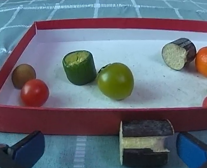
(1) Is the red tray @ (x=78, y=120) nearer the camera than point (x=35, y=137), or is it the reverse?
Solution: point (x=35, y=137)
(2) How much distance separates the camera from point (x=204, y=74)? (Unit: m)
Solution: 0.244 m
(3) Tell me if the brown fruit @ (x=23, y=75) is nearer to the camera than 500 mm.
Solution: yes
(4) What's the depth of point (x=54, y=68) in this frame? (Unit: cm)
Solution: 26.4 cm
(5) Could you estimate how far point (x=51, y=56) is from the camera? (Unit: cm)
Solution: 28.8 cm
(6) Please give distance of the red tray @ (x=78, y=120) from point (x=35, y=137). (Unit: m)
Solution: 0.047 m
